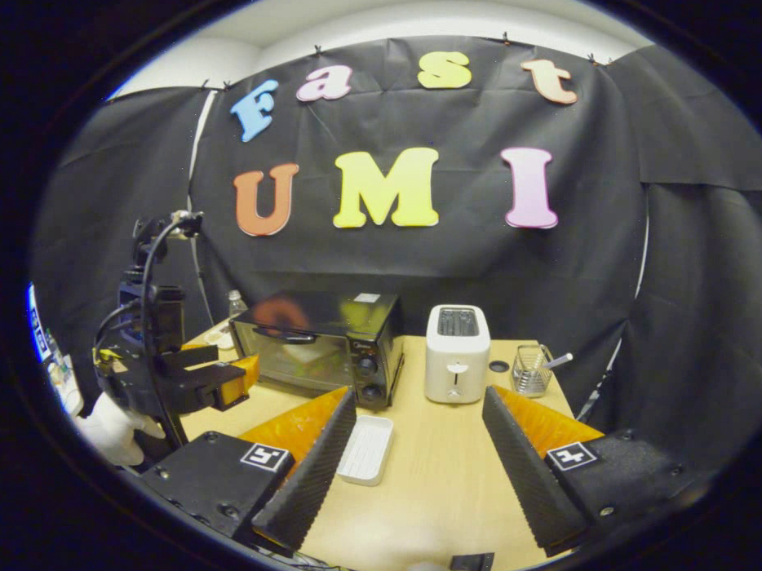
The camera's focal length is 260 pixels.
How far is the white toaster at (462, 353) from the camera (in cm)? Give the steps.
True size ≈ 12.0 cm
Opposite edges: (426, 353), (488, 354)
Size in pixels = √((488 − 426)² + (354 − 353)²) = 62 px
Distance from the camera = focal length × true size ÷ size in pixels = 260 × 12.0 ÷ 62 = 50.3 cm
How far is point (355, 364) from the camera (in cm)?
45.1
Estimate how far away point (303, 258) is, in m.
0.878
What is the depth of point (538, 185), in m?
0.661
